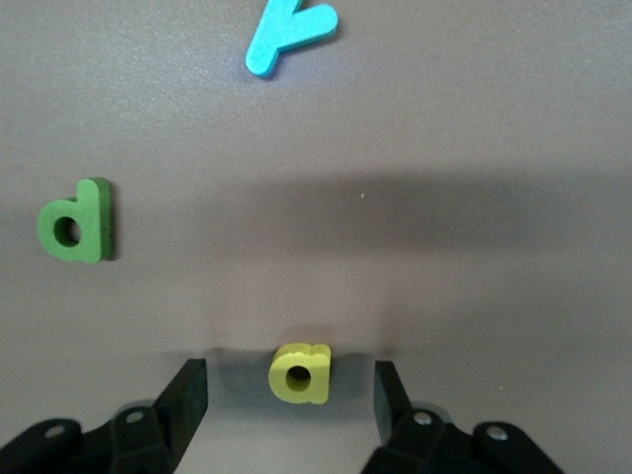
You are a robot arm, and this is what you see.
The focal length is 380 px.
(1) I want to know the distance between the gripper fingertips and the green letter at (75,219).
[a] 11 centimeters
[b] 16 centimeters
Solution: a
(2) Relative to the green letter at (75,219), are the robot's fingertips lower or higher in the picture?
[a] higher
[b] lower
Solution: b
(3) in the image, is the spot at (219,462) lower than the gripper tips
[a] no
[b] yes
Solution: b
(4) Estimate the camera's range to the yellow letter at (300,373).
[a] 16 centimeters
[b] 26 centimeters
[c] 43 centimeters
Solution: a
